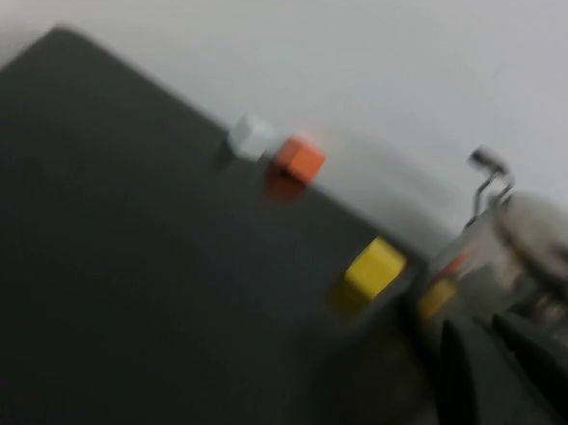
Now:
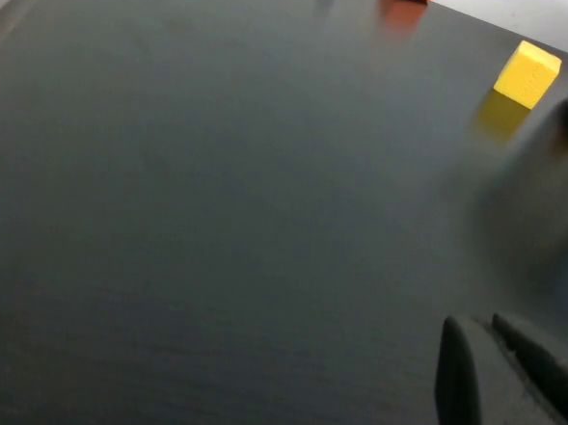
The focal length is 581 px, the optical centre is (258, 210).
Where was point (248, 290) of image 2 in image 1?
out of view
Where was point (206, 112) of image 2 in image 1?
[86, 256]
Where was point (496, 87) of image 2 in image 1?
[346, 276]
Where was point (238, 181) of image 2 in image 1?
[99, 332]
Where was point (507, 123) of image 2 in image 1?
[350, 310]
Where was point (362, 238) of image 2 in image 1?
[201, 406]
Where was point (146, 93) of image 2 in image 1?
[31, 229]
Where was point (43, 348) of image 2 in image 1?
out of view
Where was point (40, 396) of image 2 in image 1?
out of view
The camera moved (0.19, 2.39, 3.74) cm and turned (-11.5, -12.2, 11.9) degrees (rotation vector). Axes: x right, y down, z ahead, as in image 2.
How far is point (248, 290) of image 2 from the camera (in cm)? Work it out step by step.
In image 1: out of view, so can't triangulate
Estimated depth: about 23.6 cm
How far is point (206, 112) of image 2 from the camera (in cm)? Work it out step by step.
In image 1: (86, 256)
Lens distortion: small
Corrected for the turn = (86, 256) rotated by (11.5, 12.2, -11.9) degrees = (215, 161)
Shift in y = 161 - 112 = 49 px
Pixels from centre = 161 - 210 = -49 px
Depth = (focal length * move down - pixels from centre * move ahead) / shift = (581 * 2.39 - (-49) * 3.74) / 49 = (1388.59 - (-183.26)) / 49 = 1571.85 / 49 = 32.1 cm
